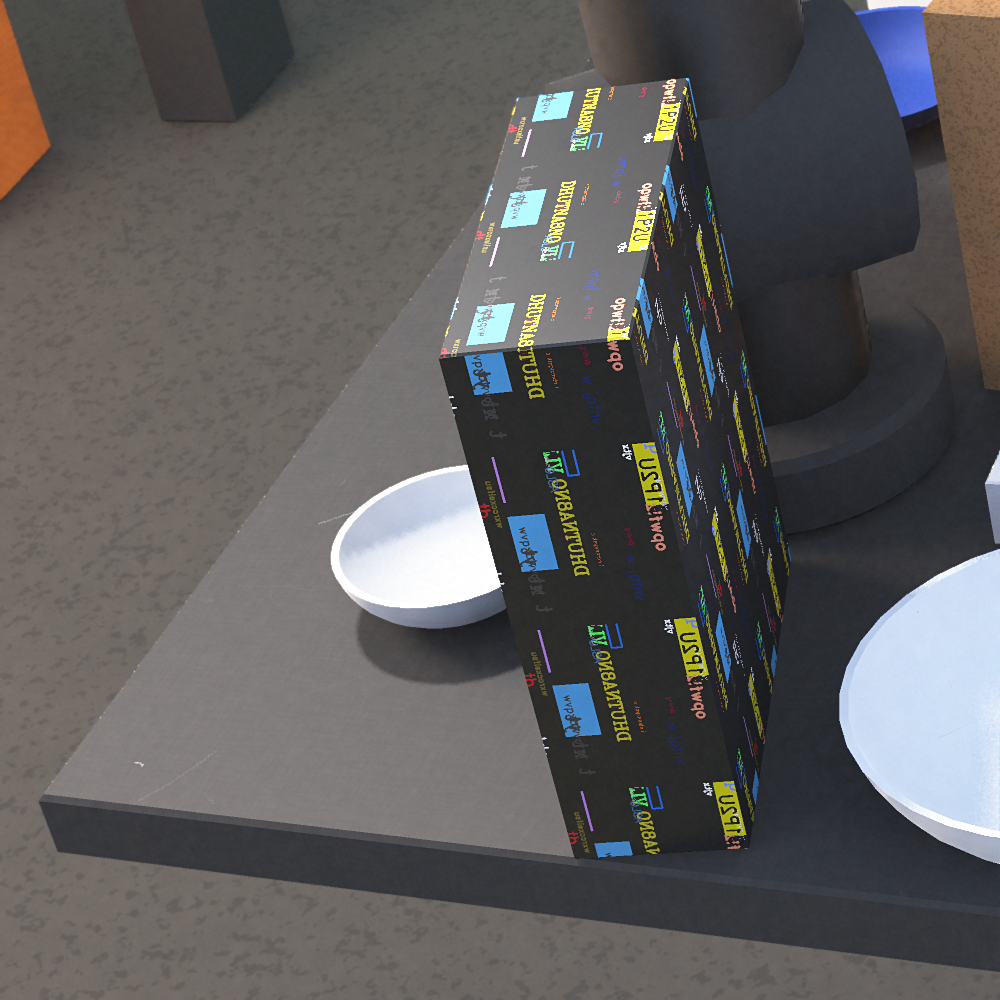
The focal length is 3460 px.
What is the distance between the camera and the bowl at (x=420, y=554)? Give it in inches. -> 53.7 inches from the camera.
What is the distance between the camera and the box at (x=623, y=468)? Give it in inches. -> 43.2 inches from the camera.
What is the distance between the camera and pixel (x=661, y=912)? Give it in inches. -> 47.2 inches from the camera.
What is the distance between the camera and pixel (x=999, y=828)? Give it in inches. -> 45.6 inches from the camera.
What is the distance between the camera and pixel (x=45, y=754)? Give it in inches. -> 107.3 inches from the camera.
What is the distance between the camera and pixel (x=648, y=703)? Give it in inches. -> 45.4 inches from the camera.
